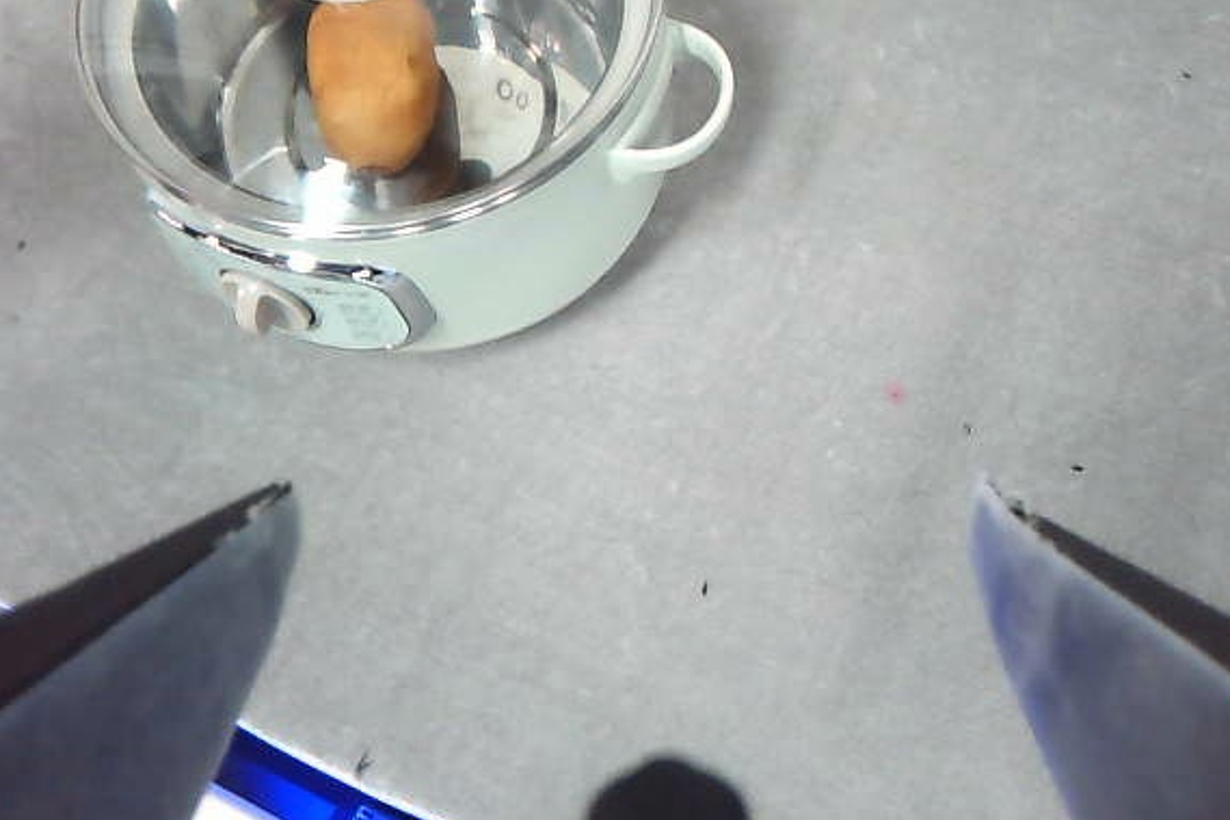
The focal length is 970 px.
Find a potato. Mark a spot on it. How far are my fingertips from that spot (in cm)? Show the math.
Where the fingertips would meet: pixel (654, 509), depth: about 13.4 cm
Potato: pixel (372, 74), depth: about 42.3 cm
Ahead = object depth - fingertip depth = 42.3 - 13.4 = 28.9 cm
Right of the fingertips: about -12.2 cm
Down from the fingertips: about -13.3 cm
Total distance = sqrt(ahead^2 + right^2 + down^2) = sqrt(28.9^2 + (-12.2)^2 + (-13.3)^2) = 34.1 cm
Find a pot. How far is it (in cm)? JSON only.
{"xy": [411, 249], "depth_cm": 37.1}
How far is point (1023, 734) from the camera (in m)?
0.425
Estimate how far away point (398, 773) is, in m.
0.418
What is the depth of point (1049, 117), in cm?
54.2
